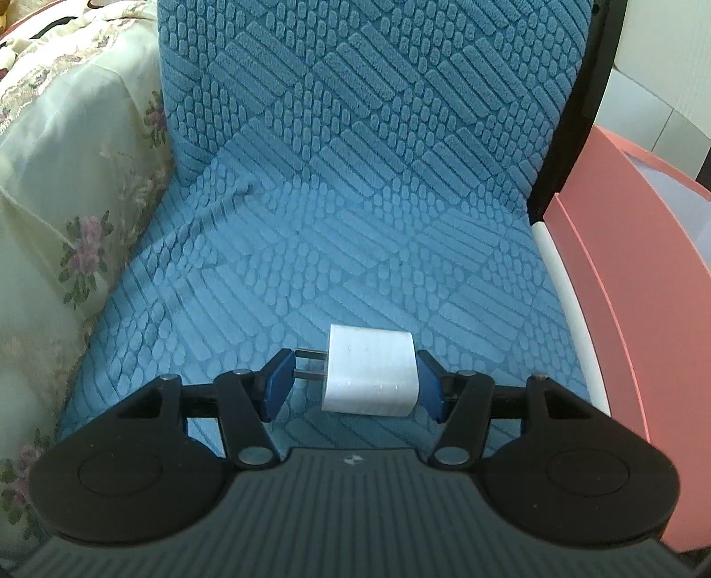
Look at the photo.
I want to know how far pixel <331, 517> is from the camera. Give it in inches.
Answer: 1.8 in from the camera.
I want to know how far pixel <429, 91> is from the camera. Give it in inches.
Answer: 9.8 in from the camera.
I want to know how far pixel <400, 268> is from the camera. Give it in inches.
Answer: 10.2 in from the camera.
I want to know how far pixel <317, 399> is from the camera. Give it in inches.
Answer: 7.4 in from the camera.
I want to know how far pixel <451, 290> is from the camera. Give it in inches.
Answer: 9.8 in from the camera.
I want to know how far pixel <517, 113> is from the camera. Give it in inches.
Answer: 9.8 in from the camera.
